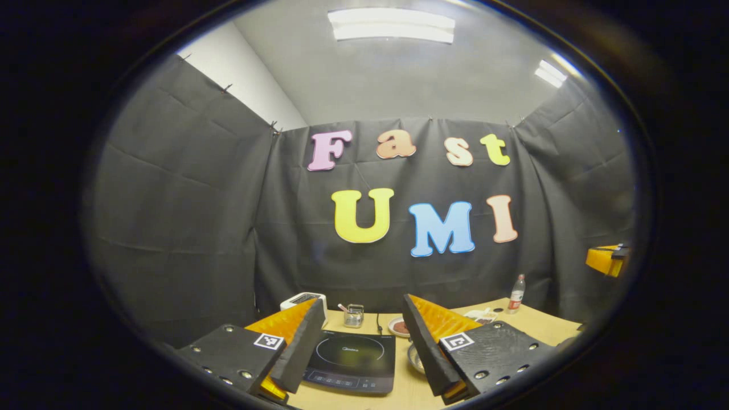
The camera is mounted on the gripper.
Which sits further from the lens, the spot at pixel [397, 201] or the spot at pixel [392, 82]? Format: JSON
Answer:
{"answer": "spot at pixel [392, 82]"}
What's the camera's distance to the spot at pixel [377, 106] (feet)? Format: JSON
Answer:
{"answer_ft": 8.2}
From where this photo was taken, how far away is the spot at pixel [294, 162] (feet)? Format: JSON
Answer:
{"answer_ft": 4.2}
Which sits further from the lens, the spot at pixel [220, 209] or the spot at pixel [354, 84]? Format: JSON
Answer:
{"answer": "spot at pixel [354, 84]"}
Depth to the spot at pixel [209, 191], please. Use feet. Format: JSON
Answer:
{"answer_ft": 2.5}
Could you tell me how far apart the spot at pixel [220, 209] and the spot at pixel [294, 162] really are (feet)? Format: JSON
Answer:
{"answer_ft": 2.3}
